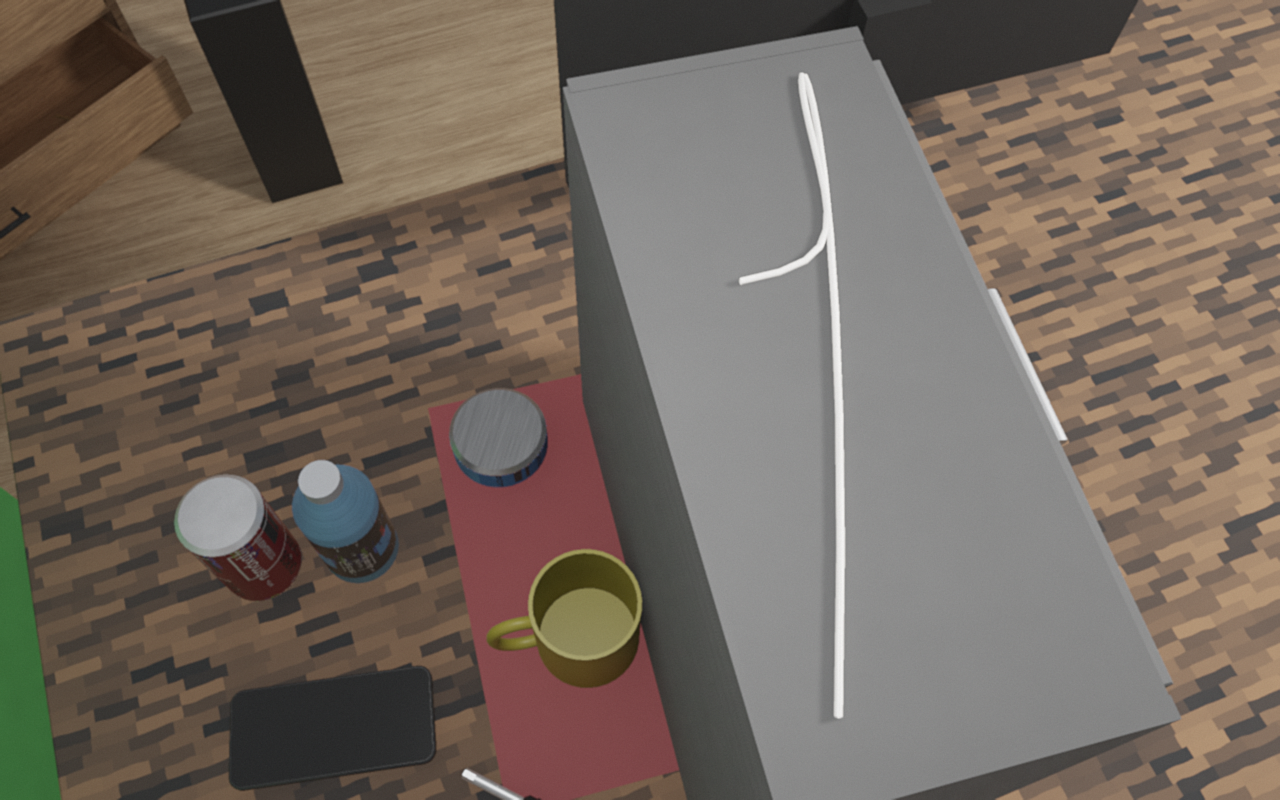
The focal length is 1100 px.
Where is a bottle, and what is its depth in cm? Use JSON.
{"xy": [345, 521], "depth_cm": 83.3}
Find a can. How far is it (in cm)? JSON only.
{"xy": [238, 537], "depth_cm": 82.0}
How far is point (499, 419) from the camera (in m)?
0.964
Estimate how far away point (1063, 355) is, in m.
1.045
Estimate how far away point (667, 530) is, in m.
0.620
